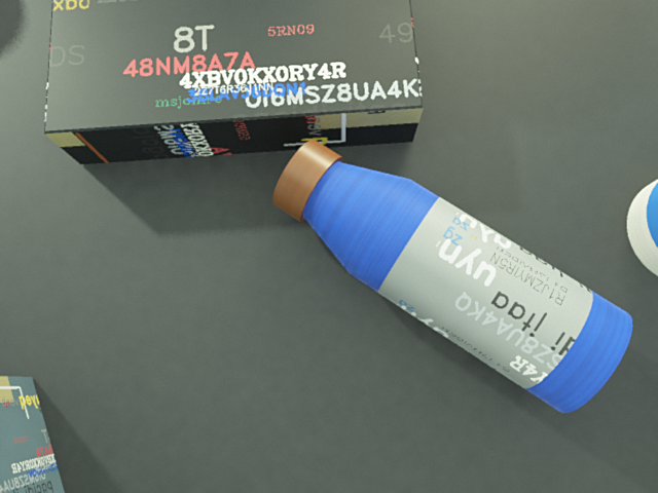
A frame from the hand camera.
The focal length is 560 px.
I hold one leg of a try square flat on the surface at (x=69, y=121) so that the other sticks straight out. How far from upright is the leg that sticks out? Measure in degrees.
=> Roughly 0°.
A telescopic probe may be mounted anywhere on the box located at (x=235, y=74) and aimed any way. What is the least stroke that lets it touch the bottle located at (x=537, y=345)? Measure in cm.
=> Roughly 0.7 centimeters.
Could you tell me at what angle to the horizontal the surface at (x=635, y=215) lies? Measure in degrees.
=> Roughly 90°.
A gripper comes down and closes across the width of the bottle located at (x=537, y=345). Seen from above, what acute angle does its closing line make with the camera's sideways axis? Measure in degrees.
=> Roughly 52°.
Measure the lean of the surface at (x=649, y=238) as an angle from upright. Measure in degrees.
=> Roughly 1°.
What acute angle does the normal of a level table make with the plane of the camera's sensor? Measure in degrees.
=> Roughly 76°.
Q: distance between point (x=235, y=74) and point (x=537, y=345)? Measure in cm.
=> Roughly 14.9 centimeters.
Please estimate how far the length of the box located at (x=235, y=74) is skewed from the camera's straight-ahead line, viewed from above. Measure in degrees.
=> Roughly 90°.
